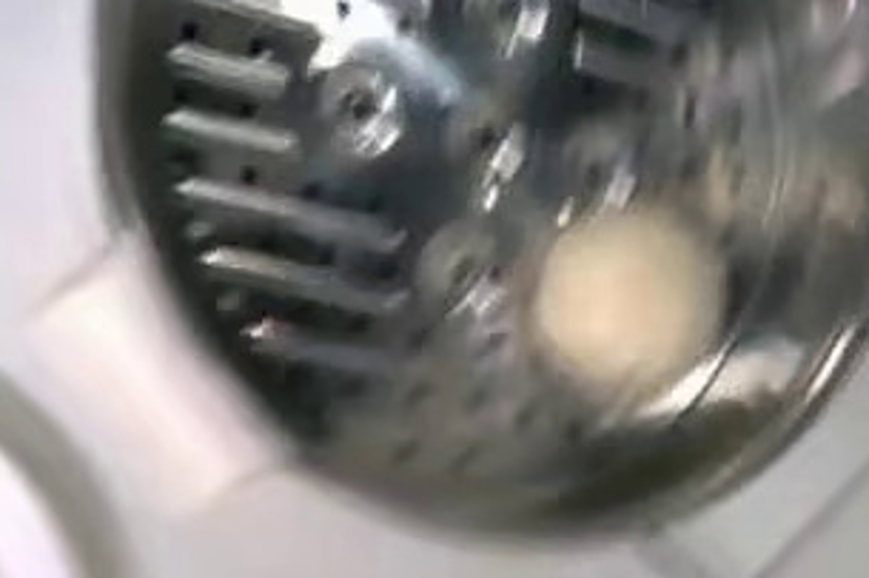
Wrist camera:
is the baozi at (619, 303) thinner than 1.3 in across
no
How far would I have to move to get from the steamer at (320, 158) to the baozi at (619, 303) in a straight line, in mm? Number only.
124
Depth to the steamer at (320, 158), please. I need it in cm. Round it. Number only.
35
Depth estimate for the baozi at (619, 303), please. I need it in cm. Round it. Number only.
35
